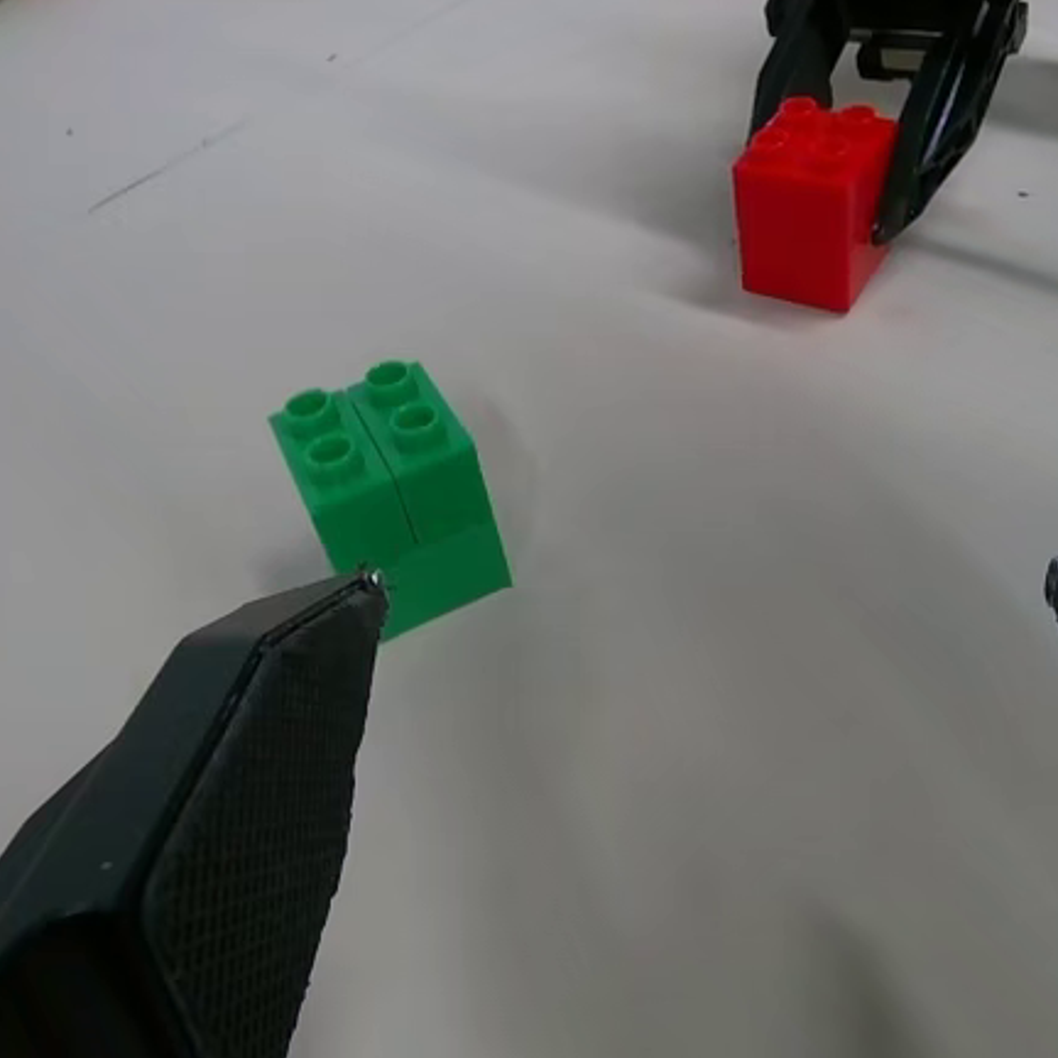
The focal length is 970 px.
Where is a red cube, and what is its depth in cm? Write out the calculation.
Location: (811, 170)
Endpoints: (801, 301), (818, 106)
Size in the image = √((818 − 801)² + (301 − 106)²) = 196 px
True size ≈ 4.9 cm
Depth = focal length × true size ÷ size in the image = 970 × 4.9 ÷ 196 = 24.2 cm
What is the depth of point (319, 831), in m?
0.080
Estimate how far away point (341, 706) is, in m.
0.087
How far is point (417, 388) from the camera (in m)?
0.187
